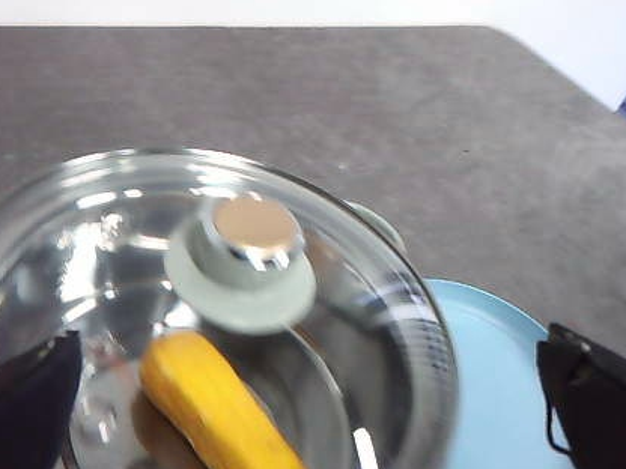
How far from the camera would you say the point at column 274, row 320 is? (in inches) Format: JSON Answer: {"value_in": 11.8}
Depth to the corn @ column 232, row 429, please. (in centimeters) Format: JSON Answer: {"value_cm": 35.3}
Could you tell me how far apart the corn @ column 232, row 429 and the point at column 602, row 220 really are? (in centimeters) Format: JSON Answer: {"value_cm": 57.6}
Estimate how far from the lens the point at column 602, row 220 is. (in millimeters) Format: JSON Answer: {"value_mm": 779}
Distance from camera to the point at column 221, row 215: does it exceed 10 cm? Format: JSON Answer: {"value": true}
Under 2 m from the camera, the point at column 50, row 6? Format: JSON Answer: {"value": true}
